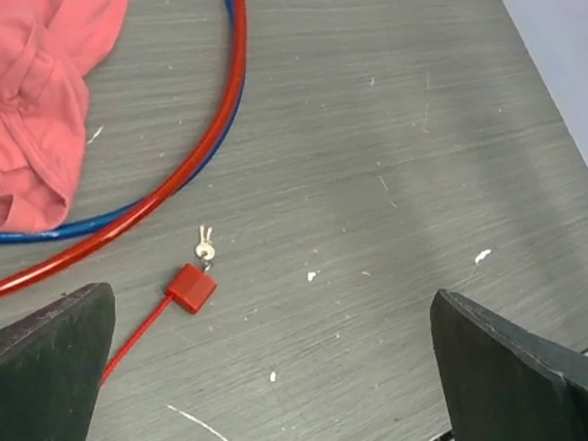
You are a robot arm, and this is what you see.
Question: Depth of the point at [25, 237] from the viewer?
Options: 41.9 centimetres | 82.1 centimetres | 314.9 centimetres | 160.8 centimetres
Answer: 41.9 centimetres

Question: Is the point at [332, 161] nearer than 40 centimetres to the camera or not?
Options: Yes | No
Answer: No

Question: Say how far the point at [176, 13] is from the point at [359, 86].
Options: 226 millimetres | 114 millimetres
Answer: 226 millimetres

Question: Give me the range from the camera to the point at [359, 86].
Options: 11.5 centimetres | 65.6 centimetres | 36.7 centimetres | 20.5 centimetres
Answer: 65.6 centimetres

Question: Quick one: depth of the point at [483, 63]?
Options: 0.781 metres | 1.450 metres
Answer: 0.781 metres

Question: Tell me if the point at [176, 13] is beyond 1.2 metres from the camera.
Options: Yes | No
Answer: No

